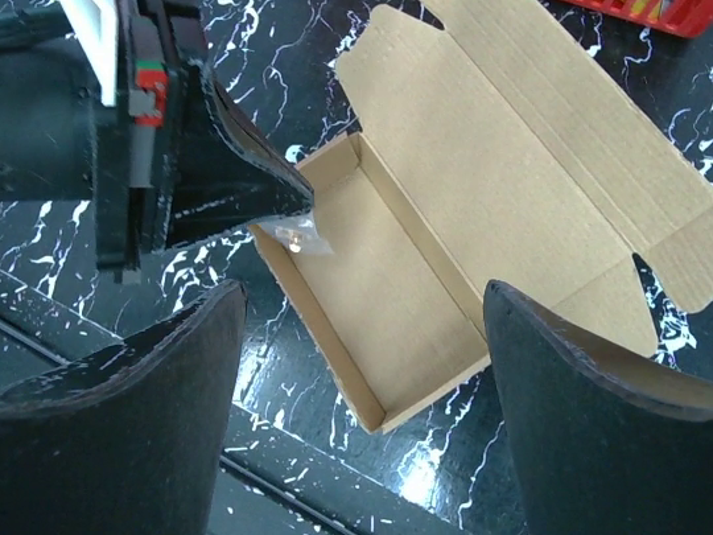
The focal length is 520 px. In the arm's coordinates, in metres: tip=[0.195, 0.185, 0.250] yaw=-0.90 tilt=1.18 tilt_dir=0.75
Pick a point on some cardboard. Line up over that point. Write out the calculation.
Cardboard: at (503, 161)
Spot straight below the gripper: (432, 352)
Offset right in the picture ≈ 0.053 m
Offset up in the picture ≈ 0.102 m
Picture right, in the arm's axes = (cos(yaw), sin(yaw)) = (cos(-0.90), sin(-0.90)) = (0.622, -0.783)
Picture up, in the arm's axes = (-sin(yaw), cos(yaw)) = (0.783, 0.622)
Move = offset right * picture right + offset up * picture up = 0.053 * (0.622, -0.783) + 0.102 * (0.783, 0.622) = (0.113, 0.022) m
Target = tip + move = (0.195, 0.185) + (0.113, 0.022) = (0.308, 0.207) m
Length of the move = sqrt(0.113^2 + 0.022^2) = 0.115 m
Lined up already (within 0.02 m)? 0.115 >= 0.02, so no
